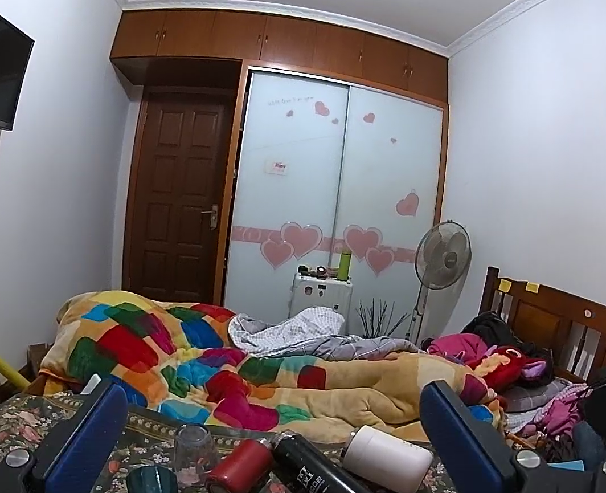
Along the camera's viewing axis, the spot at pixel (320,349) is 1.06m out.
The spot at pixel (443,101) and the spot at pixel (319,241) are 1.49m apart.
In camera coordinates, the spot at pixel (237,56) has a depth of 2.16m.
